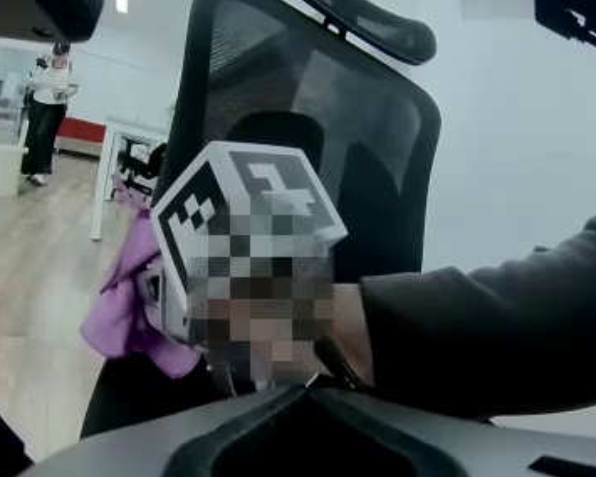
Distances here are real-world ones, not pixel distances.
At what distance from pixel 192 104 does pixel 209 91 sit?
0.027 metres

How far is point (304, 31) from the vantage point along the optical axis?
35.2 centimetres

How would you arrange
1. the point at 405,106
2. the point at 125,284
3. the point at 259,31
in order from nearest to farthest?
1. the point at 125,284
2. the point at 259,31
3. the point at 405,106

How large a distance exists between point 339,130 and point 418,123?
20.9 centimetres

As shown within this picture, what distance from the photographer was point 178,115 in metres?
0.271

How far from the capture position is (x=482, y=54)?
0.518 m

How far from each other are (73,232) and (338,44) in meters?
1.820

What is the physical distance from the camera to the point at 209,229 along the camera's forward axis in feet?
0.390

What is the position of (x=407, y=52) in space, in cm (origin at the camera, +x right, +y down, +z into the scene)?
(21.6, -38.1, 42.9)

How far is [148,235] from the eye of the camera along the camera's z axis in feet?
0.700

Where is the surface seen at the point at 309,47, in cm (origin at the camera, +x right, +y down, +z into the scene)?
(1.7, -30.4, 35.3)

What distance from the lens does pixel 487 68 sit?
1.665ft

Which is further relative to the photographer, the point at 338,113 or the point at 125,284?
the point at 338,113

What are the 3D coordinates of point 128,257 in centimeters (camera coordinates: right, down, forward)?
(-15.5, 1.5, 20.5)

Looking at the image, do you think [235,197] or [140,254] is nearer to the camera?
[235,197]

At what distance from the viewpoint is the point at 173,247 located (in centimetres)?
12.9

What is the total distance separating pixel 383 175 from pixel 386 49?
264 mm

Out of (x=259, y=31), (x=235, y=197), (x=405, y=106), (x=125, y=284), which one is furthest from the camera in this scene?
(x=405, y=106)

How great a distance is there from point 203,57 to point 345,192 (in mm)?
267

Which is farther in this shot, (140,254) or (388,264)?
(388,264)

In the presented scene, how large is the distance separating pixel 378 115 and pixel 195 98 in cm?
30.0

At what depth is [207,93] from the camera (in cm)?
27.8

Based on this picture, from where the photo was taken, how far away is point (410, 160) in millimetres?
449
